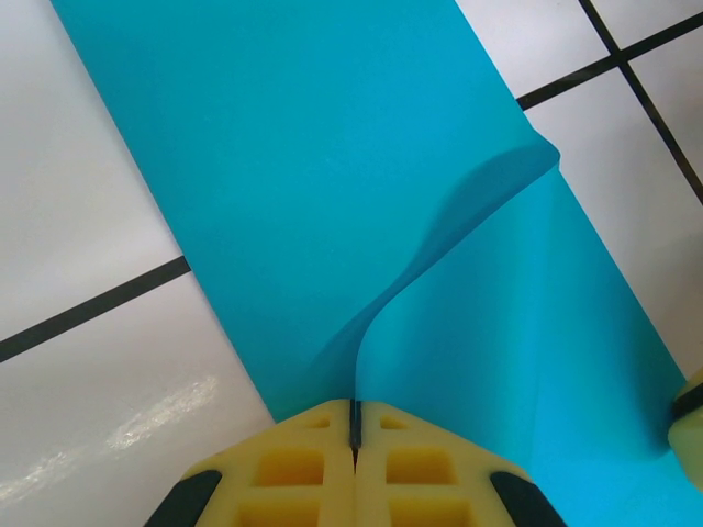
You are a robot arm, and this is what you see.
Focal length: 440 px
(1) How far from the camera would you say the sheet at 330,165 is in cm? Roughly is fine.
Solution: Around 10 centimetres.
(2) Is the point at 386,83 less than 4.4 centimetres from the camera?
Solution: No.
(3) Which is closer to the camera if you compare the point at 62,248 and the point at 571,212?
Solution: The point at 62,248.
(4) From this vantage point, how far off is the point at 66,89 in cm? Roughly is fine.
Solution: Around 10 centimetres.
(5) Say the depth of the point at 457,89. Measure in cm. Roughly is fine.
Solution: Around 11 centimetres.
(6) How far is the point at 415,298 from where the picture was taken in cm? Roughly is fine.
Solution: Around 10 centimetres.
